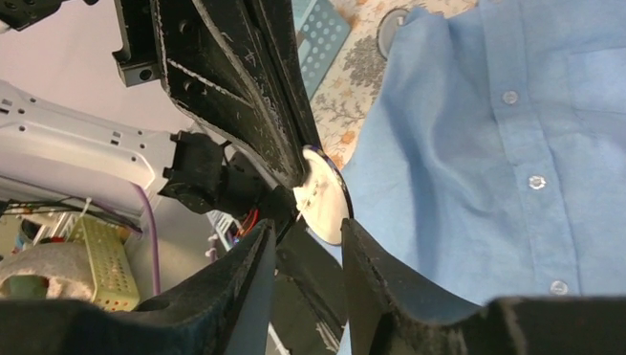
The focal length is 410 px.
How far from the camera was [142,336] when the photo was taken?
0.043 meters

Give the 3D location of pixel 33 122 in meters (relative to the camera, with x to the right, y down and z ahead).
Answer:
(-0.285, -0.056, 0.415)

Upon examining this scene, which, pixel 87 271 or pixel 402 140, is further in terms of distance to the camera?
pixel 87 271

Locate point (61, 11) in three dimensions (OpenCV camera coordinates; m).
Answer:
(-0.393, -0.260, 0.636)

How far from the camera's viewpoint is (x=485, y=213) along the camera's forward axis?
0.336 m

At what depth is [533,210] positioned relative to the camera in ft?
1.046

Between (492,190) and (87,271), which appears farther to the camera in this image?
(87,271)

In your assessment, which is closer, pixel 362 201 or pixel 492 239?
pixel 492 239

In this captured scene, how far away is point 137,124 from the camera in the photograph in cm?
79.1

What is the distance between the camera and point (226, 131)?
0.618 ft

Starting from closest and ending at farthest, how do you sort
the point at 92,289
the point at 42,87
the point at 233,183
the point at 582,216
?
the point at 582,216 → the point at 233,183 → the point at 42,87 → the point at 92,289

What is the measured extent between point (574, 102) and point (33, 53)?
739 mm

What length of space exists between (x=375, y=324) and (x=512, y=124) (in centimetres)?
29.0

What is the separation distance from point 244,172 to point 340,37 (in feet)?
0.800

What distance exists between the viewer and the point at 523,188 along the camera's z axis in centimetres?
32.1

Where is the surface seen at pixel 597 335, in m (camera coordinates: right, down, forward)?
(0.022, 0.012, 0.031)

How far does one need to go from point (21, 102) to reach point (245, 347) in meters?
0.446

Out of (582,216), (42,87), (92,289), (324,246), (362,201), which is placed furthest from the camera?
(92,289)

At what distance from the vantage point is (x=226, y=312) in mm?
73

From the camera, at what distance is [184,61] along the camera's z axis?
0.601ft

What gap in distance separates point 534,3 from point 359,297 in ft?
1.054

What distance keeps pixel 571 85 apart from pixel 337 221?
0.271m

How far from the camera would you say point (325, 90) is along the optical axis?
582 millimetres
